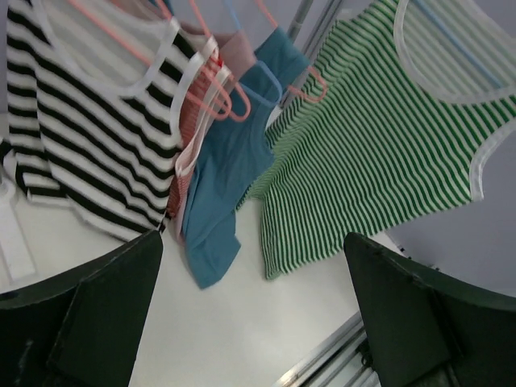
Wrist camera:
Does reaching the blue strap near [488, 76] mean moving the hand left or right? right
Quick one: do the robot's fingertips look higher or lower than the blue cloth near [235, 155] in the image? lower
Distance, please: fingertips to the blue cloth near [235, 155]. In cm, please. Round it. 44
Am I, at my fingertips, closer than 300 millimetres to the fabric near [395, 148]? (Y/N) N
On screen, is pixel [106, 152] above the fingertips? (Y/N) Y
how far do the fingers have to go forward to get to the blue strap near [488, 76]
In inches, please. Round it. 11
